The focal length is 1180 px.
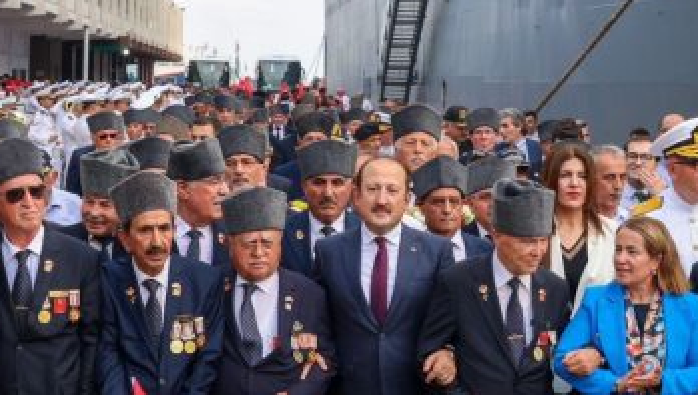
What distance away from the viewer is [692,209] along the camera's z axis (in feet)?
19.7

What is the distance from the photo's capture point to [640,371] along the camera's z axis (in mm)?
4358

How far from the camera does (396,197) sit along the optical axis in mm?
4941

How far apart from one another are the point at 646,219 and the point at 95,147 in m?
5.91

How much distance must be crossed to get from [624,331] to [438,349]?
736mm

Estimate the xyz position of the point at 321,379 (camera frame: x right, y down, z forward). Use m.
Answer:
(-0.11, 0.73, 4.71)

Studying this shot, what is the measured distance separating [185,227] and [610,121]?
11595 mm

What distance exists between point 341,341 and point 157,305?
82 centimetres

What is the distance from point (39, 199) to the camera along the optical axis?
459 cm

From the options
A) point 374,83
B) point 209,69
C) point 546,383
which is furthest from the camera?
point 209,69

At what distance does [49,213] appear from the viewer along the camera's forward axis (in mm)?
6881

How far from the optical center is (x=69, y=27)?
1806 inches

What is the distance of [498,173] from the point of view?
5.94 metres

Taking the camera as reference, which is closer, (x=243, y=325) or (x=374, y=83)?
(x=243, y=325)

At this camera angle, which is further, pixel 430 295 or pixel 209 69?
pixel 209 69

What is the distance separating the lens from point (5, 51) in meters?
42.0

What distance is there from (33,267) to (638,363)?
91.9 inches

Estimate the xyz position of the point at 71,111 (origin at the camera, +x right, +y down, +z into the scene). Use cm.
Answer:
(-372, -115, 1596)

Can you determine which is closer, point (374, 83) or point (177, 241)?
point (177, 241)

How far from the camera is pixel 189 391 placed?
4.52 metres

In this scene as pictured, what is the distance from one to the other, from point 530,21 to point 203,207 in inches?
641

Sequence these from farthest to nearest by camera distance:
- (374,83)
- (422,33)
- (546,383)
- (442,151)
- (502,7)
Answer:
(374,83), (422,33), (502,7), (442,151), (546,383)

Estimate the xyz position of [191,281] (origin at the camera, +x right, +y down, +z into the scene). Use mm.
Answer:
(-611, 329, 4589)
